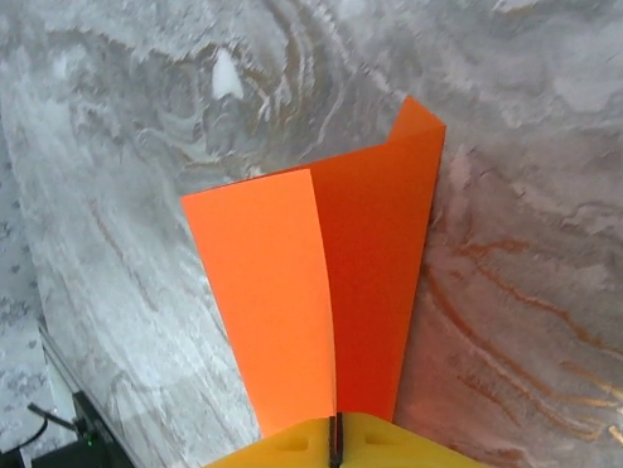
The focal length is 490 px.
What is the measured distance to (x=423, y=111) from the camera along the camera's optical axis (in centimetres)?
11.6

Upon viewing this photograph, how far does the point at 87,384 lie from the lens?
20.45 inches

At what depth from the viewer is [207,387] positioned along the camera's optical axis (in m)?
0.257

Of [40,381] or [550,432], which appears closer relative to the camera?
[550,432]

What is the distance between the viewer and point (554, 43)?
0.090 m

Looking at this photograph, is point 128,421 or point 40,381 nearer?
point 128,421

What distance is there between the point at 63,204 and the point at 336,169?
0.392 m

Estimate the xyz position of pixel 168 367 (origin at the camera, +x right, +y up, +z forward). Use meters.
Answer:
(-0.087, -0.082, 0.301)

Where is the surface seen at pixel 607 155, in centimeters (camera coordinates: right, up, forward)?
(5.3, 1.4, 8.6)

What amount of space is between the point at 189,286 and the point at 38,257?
1.397 feet

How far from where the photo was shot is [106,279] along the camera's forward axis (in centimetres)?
37.2

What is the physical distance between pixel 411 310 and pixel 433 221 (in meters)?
0.026

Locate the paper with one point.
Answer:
(329, 280)

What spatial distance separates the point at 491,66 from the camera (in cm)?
10.0

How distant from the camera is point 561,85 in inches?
3.54

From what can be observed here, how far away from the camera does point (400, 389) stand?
0.461 ft

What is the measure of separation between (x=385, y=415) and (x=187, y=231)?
0.141 meters

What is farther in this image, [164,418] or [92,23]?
[164,418]
